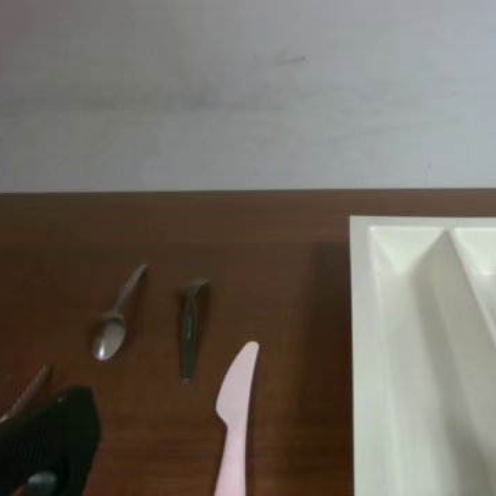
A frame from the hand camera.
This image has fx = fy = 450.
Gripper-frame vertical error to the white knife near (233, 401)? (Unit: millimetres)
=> down by 156
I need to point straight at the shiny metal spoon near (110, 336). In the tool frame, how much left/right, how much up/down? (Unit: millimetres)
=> left by 161, down by 147
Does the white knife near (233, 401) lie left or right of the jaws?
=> left
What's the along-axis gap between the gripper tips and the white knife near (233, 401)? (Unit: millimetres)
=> 157
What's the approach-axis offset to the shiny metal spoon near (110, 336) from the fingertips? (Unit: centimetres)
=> 21.7
